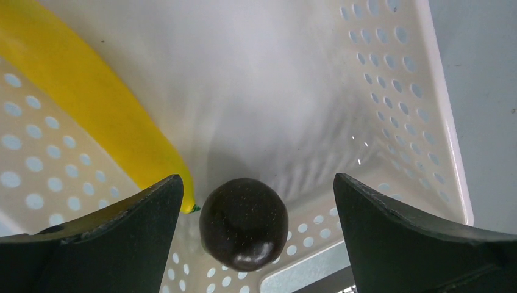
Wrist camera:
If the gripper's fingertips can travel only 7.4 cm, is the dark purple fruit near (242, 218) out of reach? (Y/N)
N
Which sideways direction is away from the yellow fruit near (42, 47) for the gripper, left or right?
right
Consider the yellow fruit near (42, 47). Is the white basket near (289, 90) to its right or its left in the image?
right
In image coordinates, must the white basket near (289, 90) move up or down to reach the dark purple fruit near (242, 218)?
down
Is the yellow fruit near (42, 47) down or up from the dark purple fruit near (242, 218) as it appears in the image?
up
